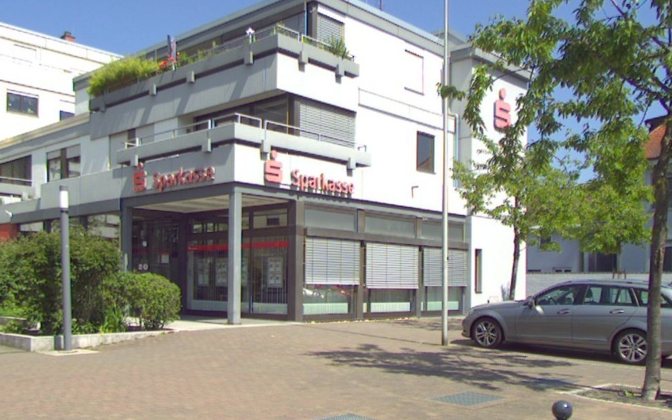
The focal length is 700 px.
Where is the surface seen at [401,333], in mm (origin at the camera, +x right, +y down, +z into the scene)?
(1511, 2774, 16522)

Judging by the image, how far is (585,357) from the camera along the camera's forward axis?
1340 centimetres

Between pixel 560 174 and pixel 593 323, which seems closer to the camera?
pixel 593 323

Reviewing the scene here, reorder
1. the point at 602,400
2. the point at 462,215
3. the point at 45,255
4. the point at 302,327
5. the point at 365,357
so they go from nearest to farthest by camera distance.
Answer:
the point at 602,400 → the point at 365,357 → the point at 45,255 → the point at 302,327 → the point at 462,215

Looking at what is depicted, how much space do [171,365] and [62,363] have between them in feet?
5.66

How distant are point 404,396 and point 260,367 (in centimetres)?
271

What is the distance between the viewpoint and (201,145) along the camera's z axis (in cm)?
1836

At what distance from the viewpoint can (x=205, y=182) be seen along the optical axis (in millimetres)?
18219

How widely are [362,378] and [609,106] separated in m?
5.09

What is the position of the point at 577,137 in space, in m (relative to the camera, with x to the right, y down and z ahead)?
(3.98, -1.13, 12.40)

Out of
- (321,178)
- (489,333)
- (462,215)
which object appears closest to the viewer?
(489,333)

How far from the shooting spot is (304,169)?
766 inches

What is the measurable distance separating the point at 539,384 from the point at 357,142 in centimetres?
1303

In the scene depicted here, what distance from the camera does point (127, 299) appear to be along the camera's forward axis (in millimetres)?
15003

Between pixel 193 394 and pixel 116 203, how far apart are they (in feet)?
45.6

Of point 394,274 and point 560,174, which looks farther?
point 394,274

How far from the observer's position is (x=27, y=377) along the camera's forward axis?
28.3 ft

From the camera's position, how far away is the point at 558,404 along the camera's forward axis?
27.6ft

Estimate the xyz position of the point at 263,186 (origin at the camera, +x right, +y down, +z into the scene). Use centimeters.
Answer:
(-189, -60, 1832)

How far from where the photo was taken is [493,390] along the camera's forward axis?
9284mm

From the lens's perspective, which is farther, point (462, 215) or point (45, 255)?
point (462, 215)

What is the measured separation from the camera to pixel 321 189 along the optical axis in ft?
65.4

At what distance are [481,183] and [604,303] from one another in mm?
4971
